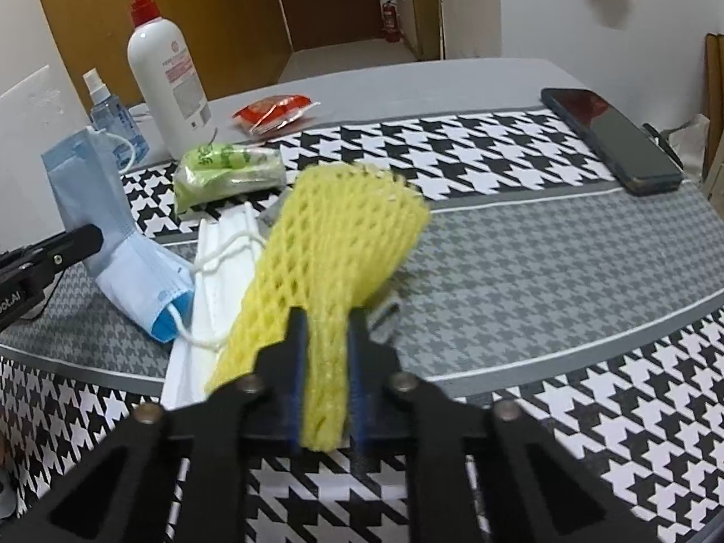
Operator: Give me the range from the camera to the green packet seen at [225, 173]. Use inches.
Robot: 9.2 in
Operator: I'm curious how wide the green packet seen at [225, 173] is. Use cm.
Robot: 4.1 cm
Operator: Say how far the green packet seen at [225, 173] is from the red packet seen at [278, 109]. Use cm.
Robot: 10.8 cm
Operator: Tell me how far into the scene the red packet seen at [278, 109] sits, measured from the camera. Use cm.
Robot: 30.8 cm
